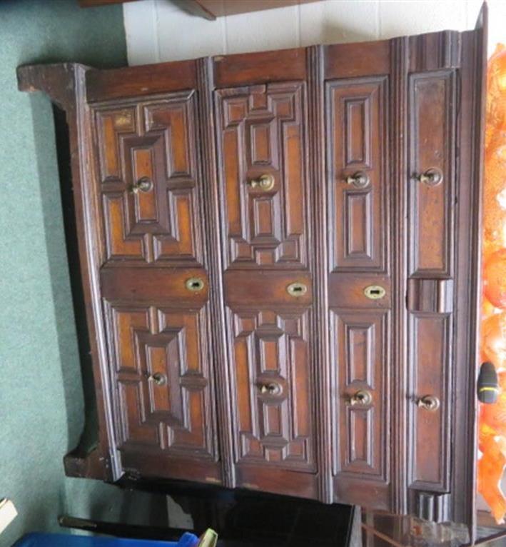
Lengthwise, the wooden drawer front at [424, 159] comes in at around 0.39m.
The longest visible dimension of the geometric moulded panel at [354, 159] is 0.38m.
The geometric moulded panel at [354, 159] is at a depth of 1.38m.
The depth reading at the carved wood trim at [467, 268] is 1.36m.
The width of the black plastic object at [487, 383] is 0.04m.
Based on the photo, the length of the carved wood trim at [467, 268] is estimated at 1.03m.
